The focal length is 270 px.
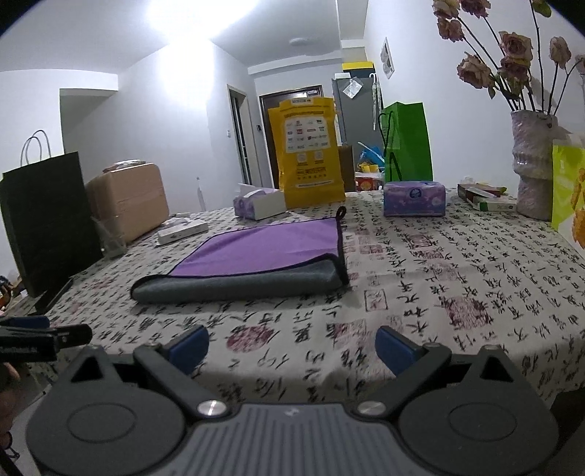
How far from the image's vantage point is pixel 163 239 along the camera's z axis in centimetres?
63.8

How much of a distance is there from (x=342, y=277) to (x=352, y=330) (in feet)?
0.243

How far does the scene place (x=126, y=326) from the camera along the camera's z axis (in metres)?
0.294

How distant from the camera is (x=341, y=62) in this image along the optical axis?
12.472 feet

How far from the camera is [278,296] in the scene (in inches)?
12.35

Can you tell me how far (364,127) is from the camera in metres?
2.879

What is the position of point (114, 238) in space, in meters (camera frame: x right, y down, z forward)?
(-0.491, -0.071, 0.629)

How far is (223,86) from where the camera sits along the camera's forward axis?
10.152 feet

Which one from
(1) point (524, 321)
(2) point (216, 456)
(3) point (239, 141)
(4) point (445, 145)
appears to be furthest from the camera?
(3) point (239, 141)

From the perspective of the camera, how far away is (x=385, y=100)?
2537 millimetres

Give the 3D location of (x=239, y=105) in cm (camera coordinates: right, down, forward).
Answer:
(-87.6, -257.5, 381.8)

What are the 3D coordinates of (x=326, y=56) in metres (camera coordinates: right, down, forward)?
(0.579, -3.642, 3.736)

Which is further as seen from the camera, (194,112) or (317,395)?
(194,112)

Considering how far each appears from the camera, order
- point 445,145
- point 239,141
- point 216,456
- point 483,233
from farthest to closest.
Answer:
point 239,141 > point 445,145 > point 483,233 > point 216,456

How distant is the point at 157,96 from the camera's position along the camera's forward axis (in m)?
2.636

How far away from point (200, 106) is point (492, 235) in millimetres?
3237

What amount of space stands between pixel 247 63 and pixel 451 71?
13.744ft

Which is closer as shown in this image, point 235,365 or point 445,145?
point 235,365

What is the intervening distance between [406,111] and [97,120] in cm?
424.3

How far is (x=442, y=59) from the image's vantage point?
2.900 feet

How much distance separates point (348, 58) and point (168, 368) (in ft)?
13.953

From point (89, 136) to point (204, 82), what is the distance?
204.2cm

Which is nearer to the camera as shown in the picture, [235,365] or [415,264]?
[235,365]
